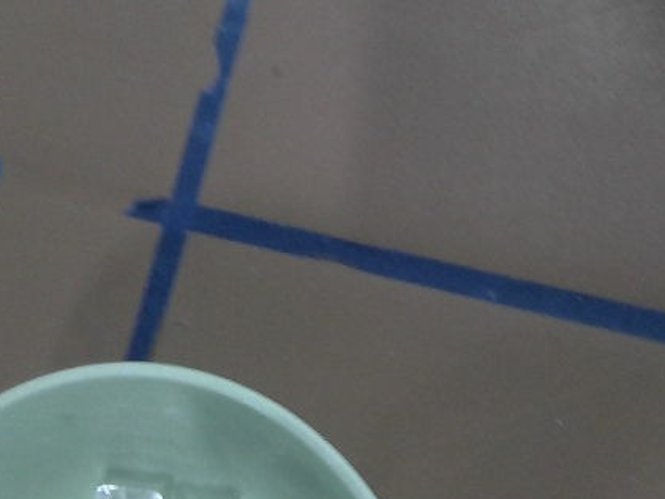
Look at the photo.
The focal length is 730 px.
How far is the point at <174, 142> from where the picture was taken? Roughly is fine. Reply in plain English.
The z-distance from the camera to the point at <174, 142> is 26 centimetres.
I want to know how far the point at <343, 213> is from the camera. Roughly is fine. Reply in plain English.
The distance from the camera to the point at <343, 213> comes out to 25 centimetres.
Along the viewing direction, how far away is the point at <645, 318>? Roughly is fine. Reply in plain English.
The distance from the camera to the point at <645, 318> comes out to 23 centimetres.
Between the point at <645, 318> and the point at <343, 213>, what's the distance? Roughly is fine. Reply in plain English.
The distance separating the point at <645, 318> and the point at <343, 213> is roughly 10 centimetres.
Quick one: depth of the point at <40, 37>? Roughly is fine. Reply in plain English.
The distance from the camera to the point at <40, 37> is 28 centimetres.
